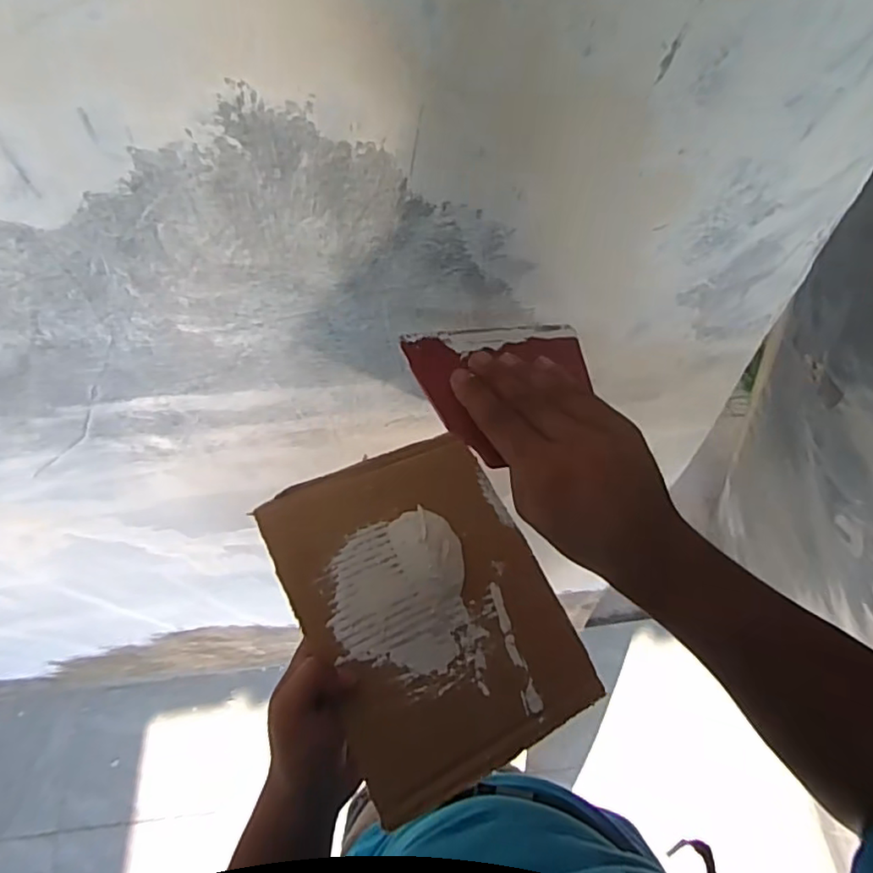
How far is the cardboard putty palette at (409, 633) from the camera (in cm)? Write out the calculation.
Endpoints: (353, 465), (494, 771)
Real span ≈ 25.0 cm
Apparent span = √((494 − 353)² + (771 − 465)²) = 337 px
Focal length ≈ 600 px
Depth = focal length × real span ÷ apparent span = 600 × 25.0 ÷ 337 = 44.5 cm
